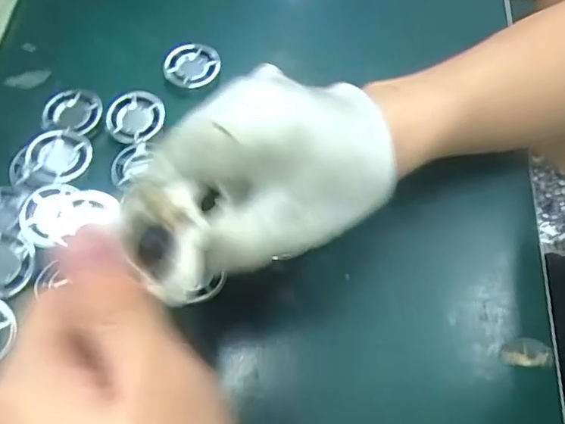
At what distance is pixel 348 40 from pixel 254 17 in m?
0.098

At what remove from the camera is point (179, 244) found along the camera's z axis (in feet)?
0.639

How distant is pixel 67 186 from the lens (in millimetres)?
320

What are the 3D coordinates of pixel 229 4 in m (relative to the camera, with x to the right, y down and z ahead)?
(-0.052, -0.201, 0.500)

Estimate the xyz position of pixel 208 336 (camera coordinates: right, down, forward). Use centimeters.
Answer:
(-4.4, 7.5, 30.9)

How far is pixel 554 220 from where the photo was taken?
3.894ft

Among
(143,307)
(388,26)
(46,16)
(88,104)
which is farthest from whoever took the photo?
(388,26)

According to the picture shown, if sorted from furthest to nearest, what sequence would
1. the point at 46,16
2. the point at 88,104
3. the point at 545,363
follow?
the point at 46,16
the point at 88,104
the point at 545,363

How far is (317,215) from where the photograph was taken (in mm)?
225

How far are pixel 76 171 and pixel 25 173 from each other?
32mm

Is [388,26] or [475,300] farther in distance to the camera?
[388,26]

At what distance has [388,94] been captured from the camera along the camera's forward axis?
0.884ft

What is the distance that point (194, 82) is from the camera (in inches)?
14.47

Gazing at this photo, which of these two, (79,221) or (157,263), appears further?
(79,221)

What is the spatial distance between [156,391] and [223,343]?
17.3 centimetres

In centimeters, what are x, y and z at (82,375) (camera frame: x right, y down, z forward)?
(-5.8, 4.8, 14.9)

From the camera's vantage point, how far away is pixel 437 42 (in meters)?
0.489

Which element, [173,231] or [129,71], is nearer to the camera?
[173,231]

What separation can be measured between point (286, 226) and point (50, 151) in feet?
0.621

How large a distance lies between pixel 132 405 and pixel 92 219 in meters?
0.192

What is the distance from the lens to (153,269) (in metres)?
0.186

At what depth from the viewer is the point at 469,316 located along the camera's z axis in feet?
1.033

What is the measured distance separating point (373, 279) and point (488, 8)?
284 mm
